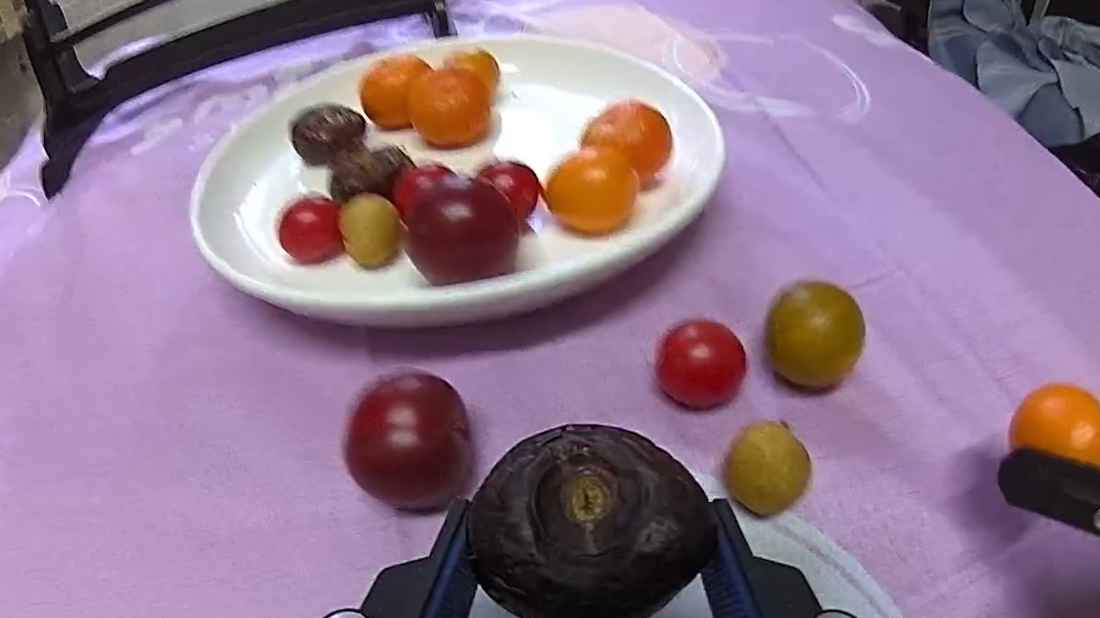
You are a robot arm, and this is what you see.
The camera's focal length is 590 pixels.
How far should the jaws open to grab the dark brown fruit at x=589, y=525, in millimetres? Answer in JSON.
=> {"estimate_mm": 43}
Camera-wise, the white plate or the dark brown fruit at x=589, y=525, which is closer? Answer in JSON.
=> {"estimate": "dark brown fruit"}
